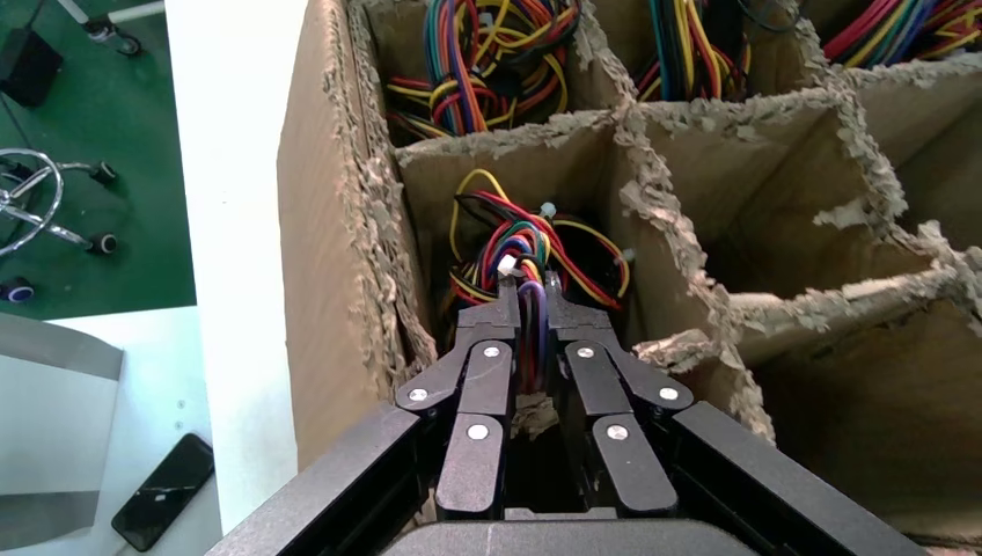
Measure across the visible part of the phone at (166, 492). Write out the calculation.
Physical span ~ 7.8 cm
Edge pixels: (148, 477), (185, 508)
Apparent span = sqrt((185 - 148)**2 + (508 - 477)**2) = 48 px
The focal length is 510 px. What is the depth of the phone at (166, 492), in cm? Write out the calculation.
Depth = focal length * physical span / apparent span = 510 * 7.8 / 48 = 82.9 cm
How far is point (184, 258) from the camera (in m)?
1.261
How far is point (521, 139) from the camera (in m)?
0.194
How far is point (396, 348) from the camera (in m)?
0.143
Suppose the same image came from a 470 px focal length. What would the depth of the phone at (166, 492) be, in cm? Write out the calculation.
Depth = focal length * physical span / apparent span = 470 * 7.8 / 48 = 76.4 cm
